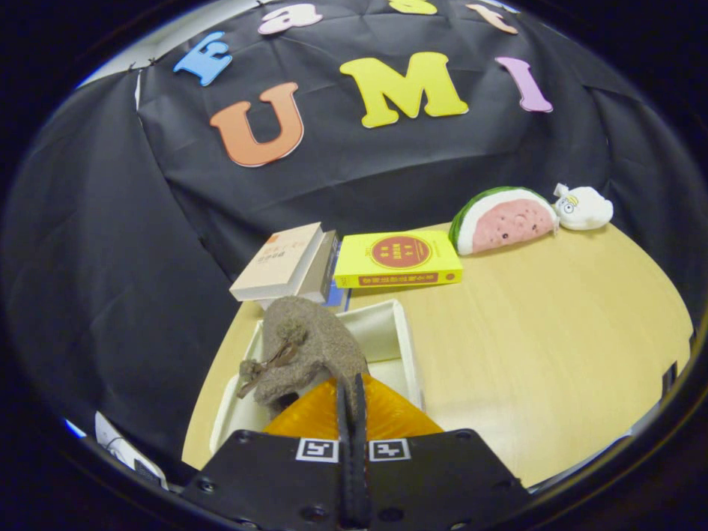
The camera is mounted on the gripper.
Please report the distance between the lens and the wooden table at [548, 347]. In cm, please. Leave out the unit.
26.7
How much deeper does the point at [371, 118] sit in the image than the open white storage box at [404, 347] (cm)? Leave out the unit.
39.9
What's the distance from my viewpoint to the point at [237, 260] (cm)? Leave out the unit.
92.4
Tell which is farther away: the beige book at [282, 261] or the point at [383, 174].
point at [383, 174]
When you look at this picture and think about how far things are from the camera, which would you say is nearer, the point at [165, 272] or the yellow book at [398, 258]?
yellow book at [398, 258]
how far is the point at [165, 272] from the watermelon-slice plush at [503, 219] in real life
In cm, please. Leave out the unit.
105.6
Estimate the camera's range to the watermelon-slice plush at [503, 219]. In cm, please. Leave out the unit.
46.6
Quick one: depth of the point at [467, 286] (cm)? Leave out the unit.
46.1
